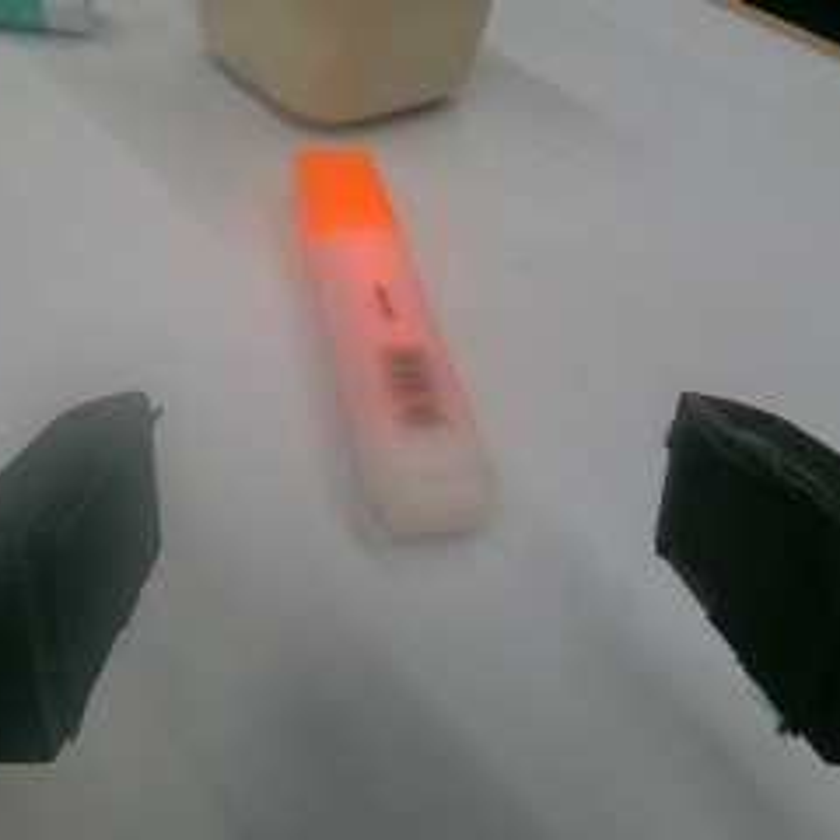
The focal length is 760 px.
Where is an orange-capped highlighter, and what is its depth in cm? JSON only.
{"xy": [390, 344], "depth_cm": 16.3}
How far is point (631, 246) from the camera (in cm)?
23.3
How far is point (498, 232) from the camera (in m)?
0.23
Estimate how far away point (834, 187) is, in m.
0.28
